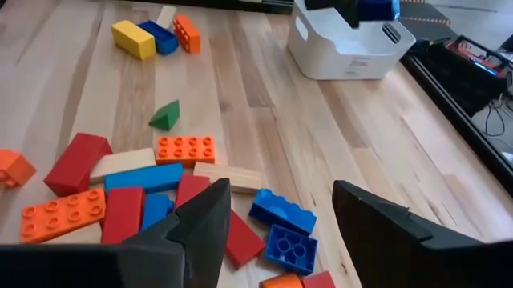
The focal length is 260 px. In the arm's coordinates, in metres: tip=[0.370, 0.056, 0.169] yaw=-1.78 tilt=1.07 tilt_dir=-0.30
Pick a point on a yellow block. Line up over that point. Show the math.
Yellow block: at (134, 39)
Going straight down, the gripper lands at: (241, 285)
Offset right in the picture ≈ -0.178 m
Offset up in the picture ≈ 0.309 m
Picture right, in the arm's axes = (cos(yaw), sin(yaw)) = (cos(-1.78), sin(-1.78)) = (-0.208, -0.978)
Picture up, in the arm's axes = (-sin(yaw), cos(yaw)) = (0.978, -0.208)
Move = offset right × picture right + offset up × picture up = -0.178 × (-0.208, -0.978) + 0.309 × (0.978, -0.208) = (0.339, 0.110) m
New position = tip + move = (0.370, 0.056) + (0.339, 0.110) = (0.709, 0.166) m
Length of the move = √(0.339² + 0.110²) = 0.356 m
Lined up before the move (within 0.02 m)? 0.356 ≥ 0.02, so no
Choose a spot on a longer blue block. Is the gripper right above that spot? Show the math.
Longer blue block: at (159, 206)
Going straight down, the gripper lands at: (241, 285)
Offset right in the picture ≈ -0.082 m
Offset up in the picture ≈ 0.055 m
Picture right, in the arm's axes = (cos(yaw), sin(yaw)) = (cos(-1.78), sin(-1.78)) = (-0.208, -0.978)
Picture up, in the arm's axes = (-sin(yaw), cos(yaw)) = (0.978, -0.208)
Move = offset right × picture right + offset up × picture up = -0.082 × (-0.208, -0.978) + 0.055 × (0.978, -0.208) = (0.071, 0.069) m
New position = tip + move = (0.370, 0.056) + (0.071, 0.069) = (0.441, 0.125) m
Length of the move = √(0.071² + 0.069²) = 0.099 m
Lined up (within 0.02 m)? 0.099 ≥ 0.02, so no
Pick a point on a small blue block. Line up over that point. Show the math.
Small blue block: at (166, 40)
Going straight down, the gripper lands at: (241, 285)
Offset right in the picture ≈ -0.141 m
Offset up in the picture ≈ 0.339 m
Picture right, in the arm's axes = (cos(yaw), sin(yaw)) = (cos(-1.78), sin(-1.78)) = (-0.208, -0.978)
Picture up, in the arm's axes = (-sin(yaw), cos(yaw)) = (0.978, -0.208)
Move = offset right × picture right + offset up × picture up = -0.141 × (-0.208, -0.978) + 0.339 × (0.978, -0.208) = (0.361, 0.067) m
New position = tip + move = (0.370, 0.056) + (0.361, 0.067) = (0.731, 0.123) m
Length of the move = √(0.361² + 0.067²) = 0.367 m
Lined up before the move (within 0.02 m)? 0.367 ≥ 0.02, so no
